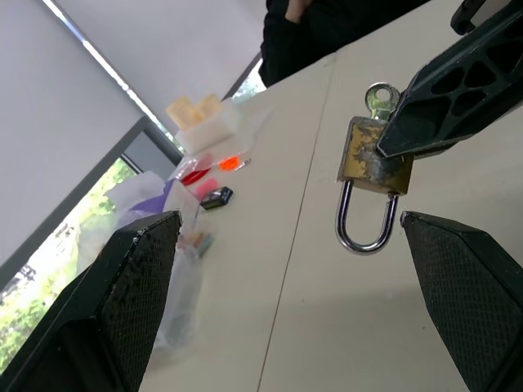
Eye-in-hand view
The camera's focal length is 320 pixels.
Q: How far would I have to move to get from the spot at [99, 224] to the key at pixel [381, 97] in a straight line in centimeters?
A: approx. 40.1 centimetres
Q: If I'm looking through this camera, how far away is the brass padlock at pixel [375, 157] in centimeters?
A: approx. 10.8 centimetres
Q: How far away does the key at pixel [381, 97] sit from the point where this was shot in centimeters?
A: approx. 11.2 centimetres
